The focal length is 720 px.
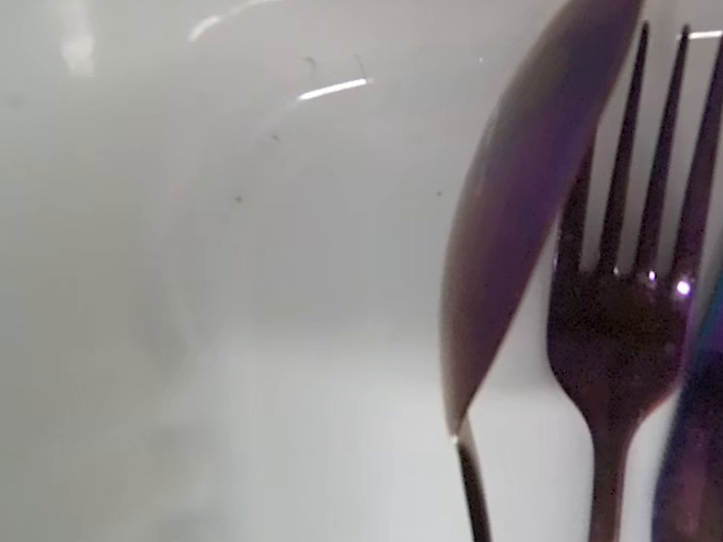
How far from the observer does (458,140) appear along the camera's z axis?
11.9 centimetres

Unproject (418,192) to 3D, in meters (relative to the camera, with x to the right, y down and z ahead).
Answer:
(0.010, -0.013, 0.122)

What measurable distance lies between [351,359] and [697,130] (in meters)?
0.07

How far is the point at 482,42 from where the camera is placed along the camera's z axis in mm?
115

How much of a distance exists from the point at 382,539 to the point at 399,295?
0.04m

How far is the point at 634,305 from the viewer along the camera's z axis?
11.4 centimetres

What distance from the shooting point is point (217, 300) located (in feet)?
0.44

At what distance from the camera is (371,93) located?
121 mm

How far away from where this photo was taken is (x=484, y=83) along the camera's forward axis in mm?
116

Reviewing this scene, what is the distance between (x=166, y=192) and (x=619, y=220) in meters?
0.08

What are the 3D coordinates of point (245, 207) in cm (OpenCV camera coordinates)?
(-1.9, -1.1, 13.1)

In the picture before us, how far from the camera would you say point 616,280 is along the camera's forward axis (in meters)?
0.11

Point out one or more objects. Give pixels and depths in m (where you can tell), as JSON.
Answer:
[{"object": "fork", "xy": [623, 308], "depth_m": 0.114}, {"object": "spoon", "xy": [545, 175]}]

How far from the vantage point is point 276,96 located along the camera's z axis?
12.6 centimetres

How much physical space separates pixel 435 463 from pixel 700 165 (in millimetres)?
67
